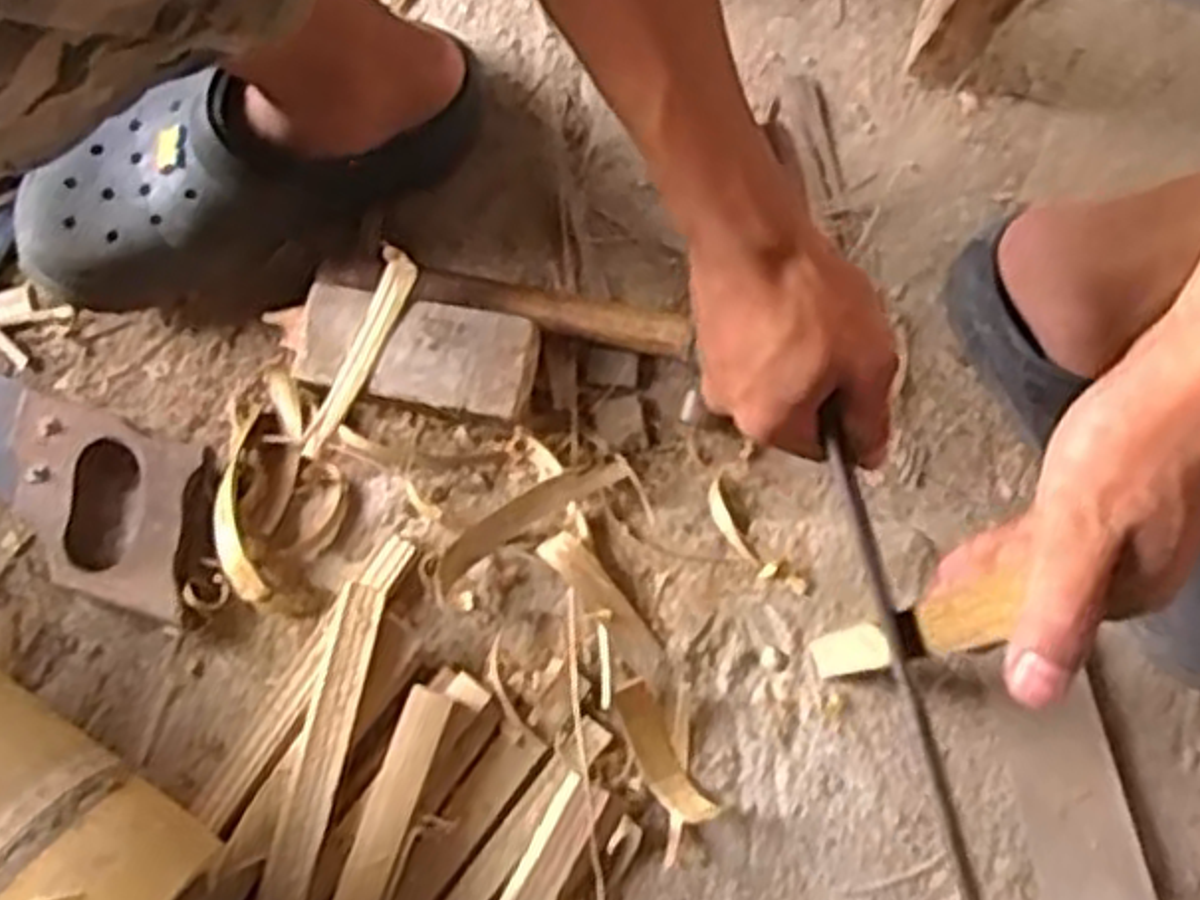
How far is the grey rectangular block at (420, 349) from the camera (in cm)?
69.3
